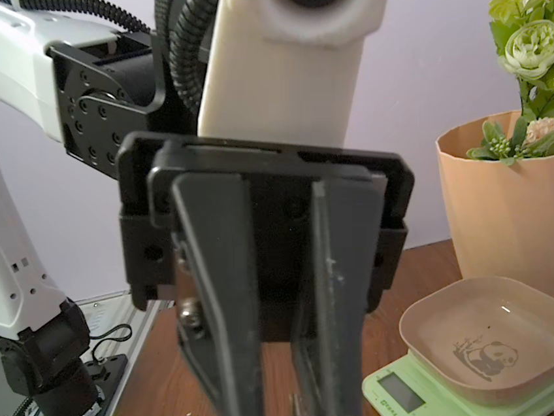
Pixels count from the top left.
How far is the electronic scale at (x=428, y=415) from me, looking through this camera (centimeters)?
The depth is 37.6 cm.
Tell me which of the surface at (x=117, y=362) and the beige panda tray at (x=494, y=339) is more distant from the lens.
My answer is the surface at (x=117, y=362).
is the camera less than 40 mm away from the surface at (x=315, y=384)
no
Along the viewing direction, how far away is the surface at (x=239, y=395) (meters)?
About 0.100 m.
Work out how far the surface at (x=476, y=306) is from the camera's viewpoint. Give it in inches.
17.8 in or so.
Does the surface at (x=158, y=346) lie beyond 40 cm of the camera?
yes
